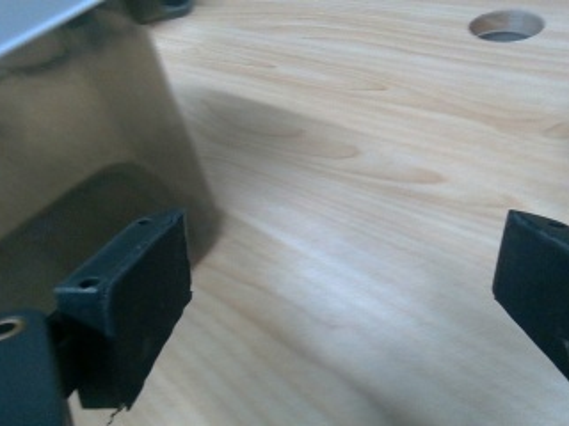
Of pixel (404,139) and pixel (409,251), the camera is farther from pixel (404,139).
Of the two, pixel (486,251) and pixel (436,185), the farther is pixel (436,185).
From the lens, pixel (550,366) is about thirteen centimetres away.
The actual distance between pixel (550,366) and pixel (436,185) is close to nine centimetres.
